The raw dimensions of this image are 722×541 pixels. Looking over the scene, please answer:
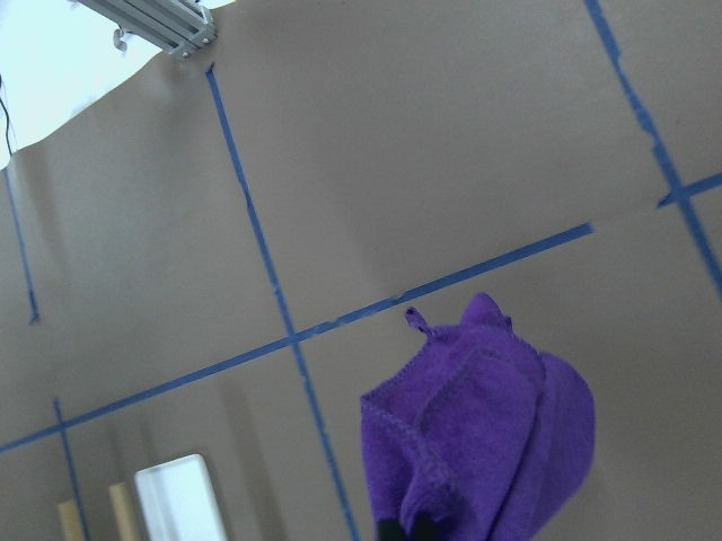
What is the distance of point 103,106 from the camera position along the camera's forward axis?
71.4 cm

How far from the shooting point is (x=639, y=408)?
43.5 centimetres

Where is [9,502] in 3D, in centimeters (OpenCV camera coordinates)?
(-52.4, 34.7, 77.0)

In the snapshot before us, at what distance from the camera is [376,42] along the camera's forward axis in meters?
0.55

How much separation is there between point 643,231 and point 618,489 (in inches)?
8.61

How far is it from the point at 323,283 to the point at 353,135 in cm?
16.1

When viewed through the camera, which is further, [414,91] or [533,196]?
[414,91]

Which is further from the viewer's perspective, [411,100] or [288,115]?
[288,115]

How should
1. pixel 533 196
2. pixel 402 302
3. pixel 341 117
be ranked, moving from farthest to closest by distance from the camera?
pixel 341 117 > pixel 402 302 > pixel 533 196

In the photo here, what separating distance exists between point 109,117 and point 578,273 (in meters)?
0.62

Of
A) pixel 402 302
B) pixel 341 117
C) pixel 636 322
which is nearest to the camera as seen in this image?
pixel 636 322

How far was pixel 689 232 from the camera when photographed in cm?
42.5

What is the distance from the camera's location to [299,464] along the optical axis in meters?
0.57

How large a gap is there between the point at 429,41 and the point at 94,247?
513 millimetres

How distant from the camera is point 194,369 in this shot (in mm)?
633

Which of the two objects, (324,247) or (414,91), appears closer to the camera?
(414,91)

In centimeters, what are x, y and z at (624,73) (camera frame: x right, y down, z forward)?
(22.6, -16.8, 44.9)

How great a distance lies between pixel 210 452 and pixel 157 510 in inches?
4.47

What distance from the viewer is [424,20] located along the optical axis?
0.53m

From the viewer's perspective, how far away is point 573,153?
46.4 cm

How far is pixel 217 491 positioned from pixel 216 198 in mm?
347

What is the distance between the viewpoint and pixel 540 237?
1.551 feet

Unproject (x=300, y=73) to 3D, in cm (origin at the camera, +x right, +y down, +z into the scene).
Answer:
(-6.9, -21.9, 58.4)
